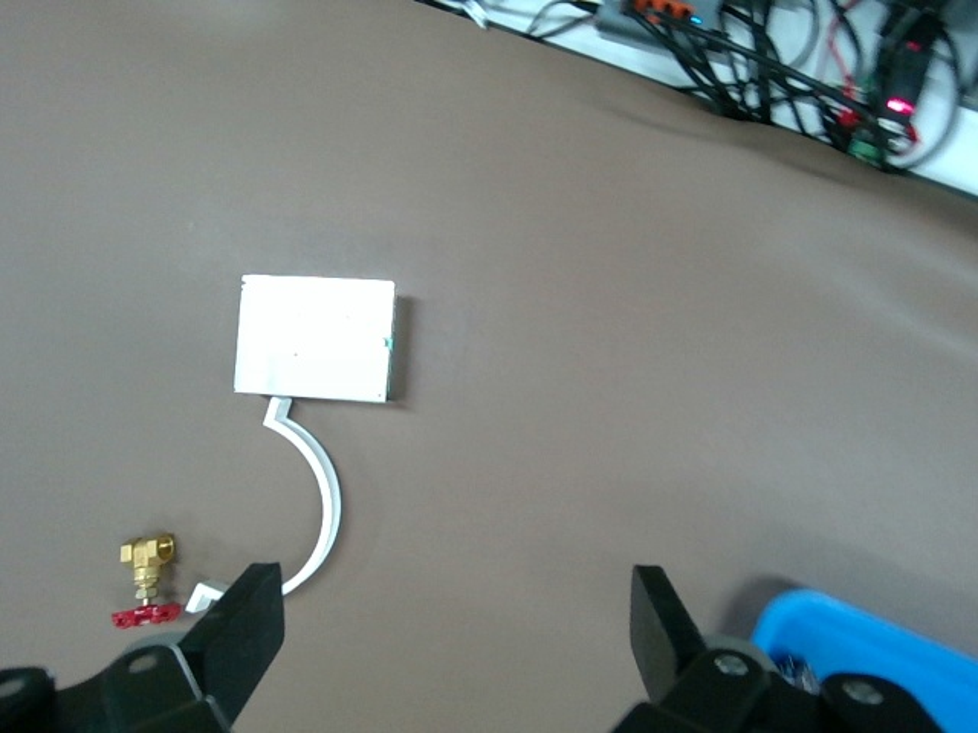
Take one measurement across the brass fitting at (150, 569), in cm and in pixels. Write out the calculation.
Actual size ~ 4.8 cm
Edge pixels: (146, 539), (155, 595)
Size in pixels = sqrt((155 - 146)**2 + (595 - 539)**2) = 57 px
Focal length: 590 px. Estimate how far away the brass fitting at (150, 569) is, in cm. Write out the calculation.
Depth = focal length * actual size / size in pixels = 590 * 4.8 / 57 = 49.7 cm
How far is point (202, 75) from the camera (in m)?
0.543
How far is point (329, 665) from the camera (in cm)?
51.0
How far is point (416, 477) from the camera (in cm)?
51.0
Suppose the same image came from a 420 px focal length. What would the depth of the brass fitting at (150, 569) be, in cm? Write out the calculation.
Depth = focal length * actual size / size in pixels = 420 * 4.8 / 57 = 35.4 cm
